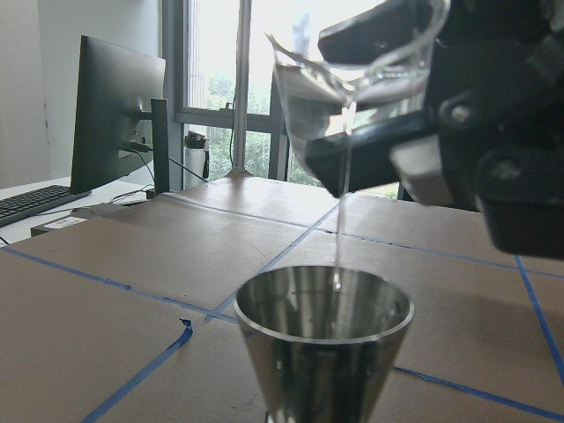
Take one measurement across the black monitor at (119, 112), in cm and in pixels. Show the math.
Physical size ≈ 31.5 cm
Opposite edges: (119, 47), (119, 177)
Size in pixels = 177 − 47 = 130 px
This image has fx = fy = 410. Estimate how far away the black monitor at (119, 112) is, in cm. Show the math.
Distance from the camera = focal length × physical size / size in pixels = 410 × 31.5 / 130 = 99.3 cm
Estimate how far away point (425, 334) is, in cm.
51.0
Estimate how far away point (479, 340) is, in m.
0.506
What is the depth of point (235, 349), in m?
0.451
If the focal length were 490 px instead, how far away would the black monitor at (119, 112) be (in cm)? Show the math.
Distance from the camera = focal length × physical size / size in pixels = 490 × 31.5 / 130 = 118.7 cm
